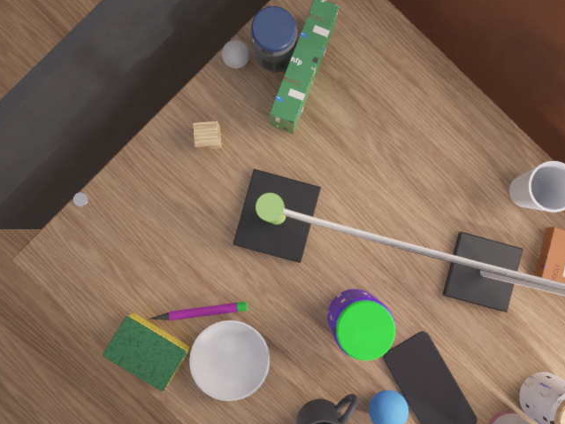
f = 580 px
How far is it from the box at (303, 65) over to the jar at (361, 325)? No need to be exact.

around 0.35 m

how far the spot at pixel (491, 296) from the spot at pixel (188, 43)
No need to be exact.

around 0.63 m

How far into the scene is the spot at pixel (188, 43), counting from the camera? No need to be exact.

around 0.99 m

